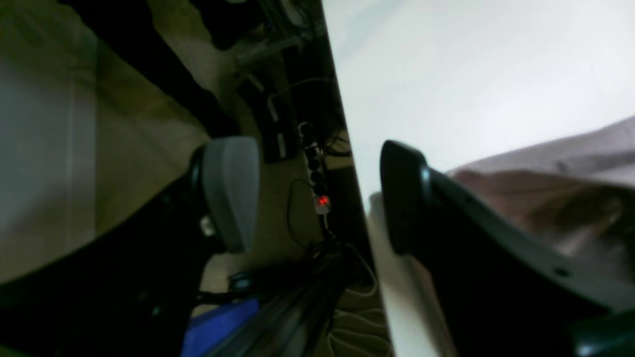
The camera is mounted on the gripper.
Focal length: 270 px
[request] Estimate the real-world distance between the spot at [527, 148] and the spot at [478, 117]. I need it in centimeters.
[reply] 3.1 cm
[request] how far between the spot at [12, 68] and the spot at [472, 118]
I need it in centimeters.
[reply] 164.8 cm
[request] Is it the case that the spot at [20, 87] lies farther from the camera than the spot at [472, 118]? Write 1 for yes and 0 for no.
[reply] 1
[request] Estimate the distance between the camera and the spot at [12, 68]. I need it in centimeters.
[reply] 106.3 cm
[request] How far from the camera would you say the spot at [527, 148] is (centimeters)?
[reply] 15.5 cm
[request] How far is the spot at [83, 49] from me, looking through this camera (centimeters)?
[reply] 128.6 cm
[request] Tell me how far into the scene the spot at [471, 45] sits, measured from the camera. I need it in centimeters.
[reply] 17.0 cm
